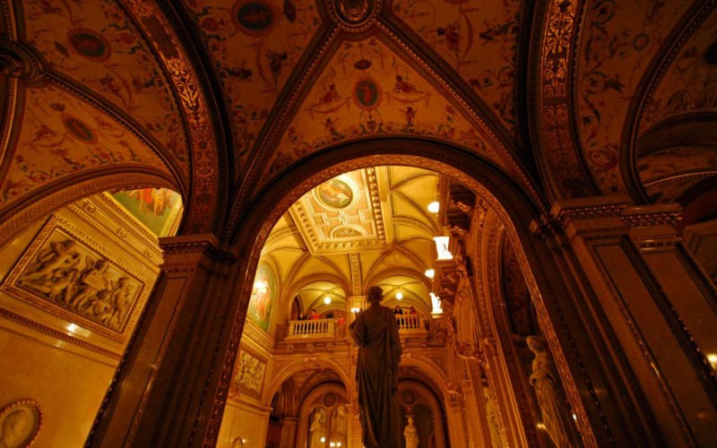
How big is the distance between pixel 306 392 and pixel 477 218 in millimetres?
12385

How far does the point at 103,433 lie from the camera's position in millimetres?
2717

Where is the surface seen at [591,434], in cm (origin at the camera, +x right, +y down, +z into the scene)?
(179, 162, 246)

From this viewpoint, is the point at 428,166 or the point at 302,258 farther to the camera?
the point at 302,258

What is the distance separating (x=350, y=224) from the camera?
415 inches

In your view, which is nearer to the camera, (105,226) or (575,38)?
(575,38)

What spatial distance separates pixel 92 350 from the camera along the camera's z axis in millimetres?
5922

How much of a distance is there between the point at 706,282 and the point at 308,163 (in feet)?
15.4

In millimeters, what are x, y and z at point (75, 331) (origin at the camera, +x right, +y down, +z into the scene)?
(-5003, 1911, 5633)

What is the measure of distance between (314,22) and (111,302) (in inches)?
257

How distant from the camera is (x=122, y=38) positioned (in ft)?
12.7

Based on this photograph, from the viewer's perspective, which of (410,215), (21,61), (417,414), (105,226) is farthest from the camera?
(417,414)

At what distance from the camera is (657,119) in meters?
3.87

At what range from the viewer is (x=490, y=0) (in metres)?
3.67

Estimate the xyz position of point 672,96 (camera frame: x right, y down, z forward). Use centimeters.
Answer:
(369, -150, 374)

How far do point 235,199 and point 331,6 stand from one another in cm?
277

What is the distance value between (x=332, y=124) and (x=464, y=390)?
7631mm

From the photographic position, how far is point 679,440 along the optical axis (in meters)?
2.15

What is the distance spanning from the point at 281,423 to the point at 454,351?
8.92 m

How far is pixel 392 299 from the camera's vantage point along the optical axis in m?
14.6

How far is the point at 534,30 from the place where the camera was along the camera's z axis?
360 cm

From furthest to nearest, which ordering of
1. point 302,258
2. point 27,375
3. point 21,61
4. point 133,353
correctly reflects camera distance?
point 302,258
point 27,375
point 21,61
point 133,353

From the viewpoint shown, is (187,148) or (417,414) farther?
(417,414)
